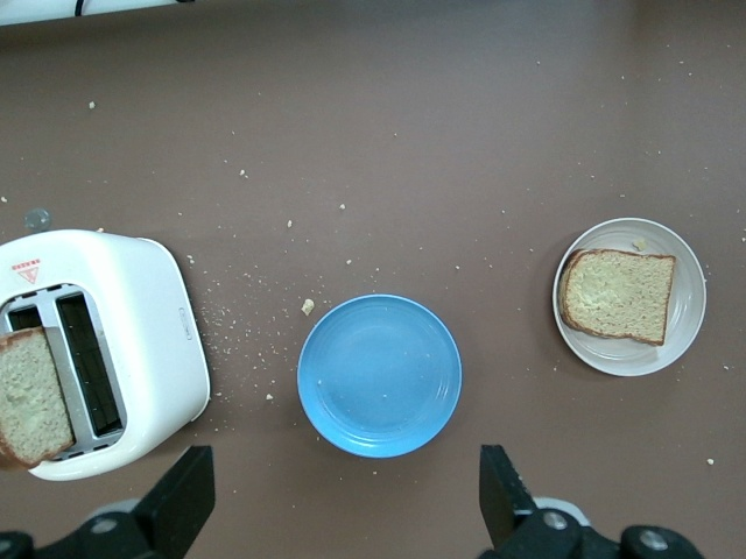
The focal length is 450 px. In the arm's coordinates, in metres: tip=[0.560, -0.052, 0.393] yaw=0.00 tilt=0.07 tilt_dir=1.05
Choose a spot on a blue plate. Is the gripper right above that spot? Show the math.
Blue plate: pixel (379, 367)
Where the gripper would land: (358, 326)
Gap right in the image ≈ 0.025 m
Gap up in the image ≈ -0.052 m
Image right, in the arm's axes = (cos(yaw), sin(yaw)) = (cos(0.00), sin(0.00)) = (1.000, 0.000)
Image up, in the arm's axes = (-sin(yaw), cos(yaw)) = (0.000, 1.000)
Move = gap right · image right + gap up · image up = 0.025 · (1.000, 0.000) + (-0.052) · (0.000, 1.000) = (0.025, -0.052) m
Goal = tip + move = (0.560, -0.052) + (0.025, -0.052) = (0.585, -0.104) m
Distance to move = √(0.025² + (-0.052)²) = 0.058 m
Lined up (within 0.02 m)? 0.058 ≥ 0.02, so no
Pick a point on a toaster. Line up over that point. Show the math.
Toaster: pixel (107, 297)
Where the gripper would land: (358, 326)
Gap right in the image ≈ -0.218 m
Gap up in the image ≈ 0.049 m
Image right, in the arm's axes = (cos(yaw), sin(yaw)) = (cos(0.00), sin(0.00)) = (1.000, 0.000)
Image up, in the arm's axes = (-sin(yaw), cos(yaw)) = (0.000, 1.000)
Move = gap right · image right + gap up · image up = -0.218 · (1.000, 0.000) + 0.049 · (0.000, 1.000) = (-0.218, 0.049) m
Goal = tip + move = (0.560, -0.052) + (-0.218, 0.049) = (0.342, -0.003) m
Distance to move = √((-0.218)² + 0.049²) = 0.223 m
Lined up before moving (within 0.02 m)? 0.223 ≥ 0.02, so no
